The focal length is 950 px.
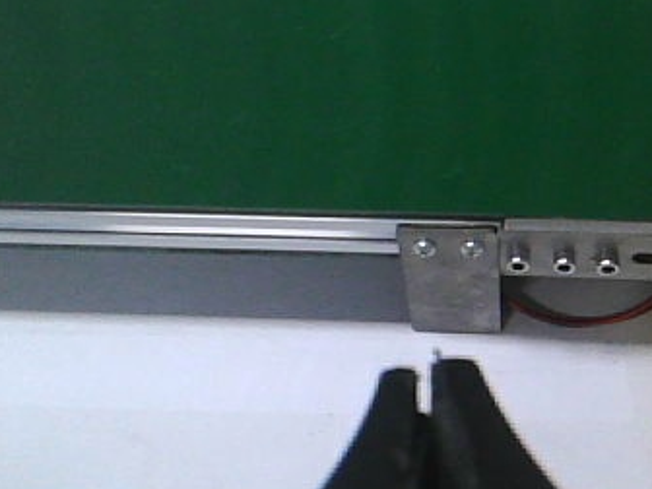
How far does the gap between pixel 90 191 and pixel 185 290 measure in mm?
73

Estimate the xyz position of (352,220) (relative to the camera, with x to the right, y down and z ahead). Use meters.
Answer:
(0.009, -0.008, 0.312)

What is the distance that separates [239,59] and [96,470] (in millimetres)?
155

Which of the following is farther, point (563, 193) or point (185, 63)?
point (185, 63)

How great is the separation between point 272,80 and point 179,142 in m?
0.041

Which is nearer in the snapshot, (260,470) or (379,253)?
(379,253)

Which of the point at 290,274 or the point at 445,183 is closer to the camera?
the point at 445,183

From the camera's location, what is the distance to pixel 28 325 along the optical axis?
392mm

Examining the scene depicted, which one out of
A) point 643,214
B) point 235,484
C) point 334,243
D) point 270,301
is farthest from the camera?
point 270,301

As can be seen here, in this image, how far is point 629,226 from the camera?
29.2cm

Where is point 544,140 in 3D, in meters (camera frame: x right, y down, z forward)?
(0.074, -0.035, 0.316)

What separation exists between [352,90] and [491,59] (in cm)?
5.2

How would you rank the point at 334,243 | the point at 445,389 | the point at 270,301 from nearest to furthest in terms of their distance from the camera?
1. the point at 445,389
2. the point at 334,243
3. the point at 270,301

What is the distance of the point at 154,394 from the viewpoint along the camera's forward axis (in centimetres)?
36.7

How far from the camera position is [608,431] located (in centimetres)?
33.1

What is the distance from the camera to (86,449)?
35.9cm

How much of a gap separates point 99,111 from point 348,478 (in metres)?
0.285

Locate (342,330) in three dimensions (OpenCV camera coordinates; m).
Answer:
(0.006, 0.033, 0.369)

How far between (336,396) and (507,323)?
6.9 cm

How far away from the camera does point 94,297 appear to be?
1.293 ft

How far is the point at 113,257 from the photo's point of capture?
1.327ft

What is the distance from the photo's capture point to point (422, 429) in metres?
0.095

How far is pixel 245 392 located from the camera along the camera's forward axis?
36.1 cm
